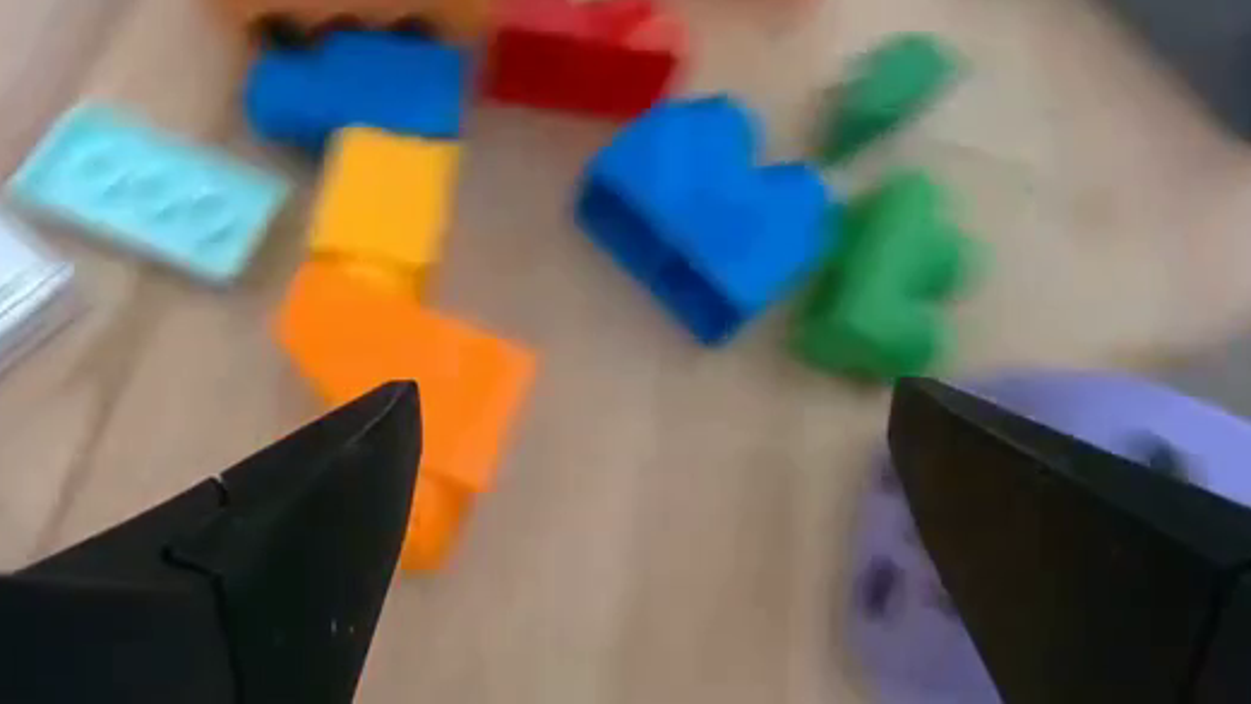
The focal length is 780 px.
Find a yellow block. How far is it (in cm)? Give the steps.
Position in the image: (390, 174)
Edges: (318, 192), (446, 222)
Span in the image = √((446 - 318)² + (222 - 192)²) = 131 px
Actual span ≈ 3.4 cm
Depth = focal length × actual span / span in the image = 780 × 3.4 / 131 = 20.2 cm
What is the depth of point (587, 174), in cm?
22.7
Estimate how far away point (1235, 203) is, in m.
0.311
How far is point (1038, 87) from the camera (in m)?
0.316
